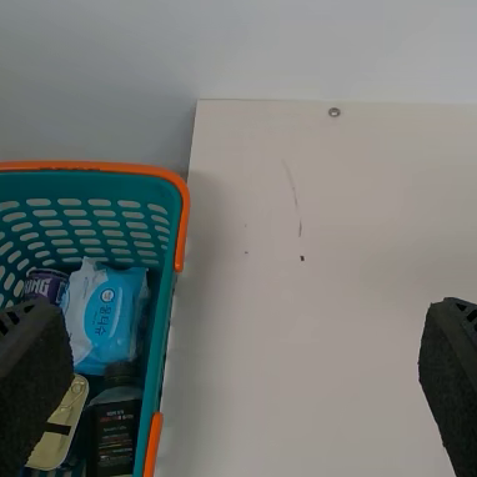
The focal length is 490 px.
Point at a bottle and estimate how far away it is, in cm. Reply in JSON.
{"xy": [114, 411], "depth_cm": 50.0}
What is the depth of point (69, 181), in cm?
48.7
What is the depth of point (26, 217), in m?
0.546
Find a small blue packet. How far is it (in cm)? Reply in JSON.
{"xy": [103, 302], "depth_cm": 59.2}
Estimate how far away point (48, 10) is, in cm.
50.2
